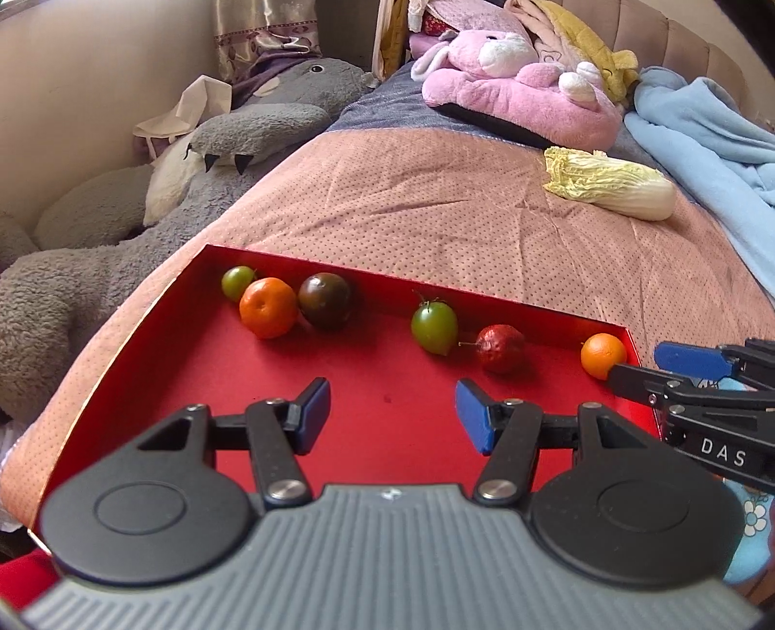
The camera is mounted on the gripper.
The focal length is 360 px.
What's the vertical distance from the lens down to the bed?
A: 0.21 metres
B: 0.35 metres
A

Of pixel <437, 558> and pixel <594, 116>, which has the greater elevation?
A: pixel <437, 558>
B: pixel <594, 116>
A

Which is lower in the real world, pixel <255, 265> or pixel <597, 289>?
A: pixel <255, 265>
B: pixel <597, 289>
B

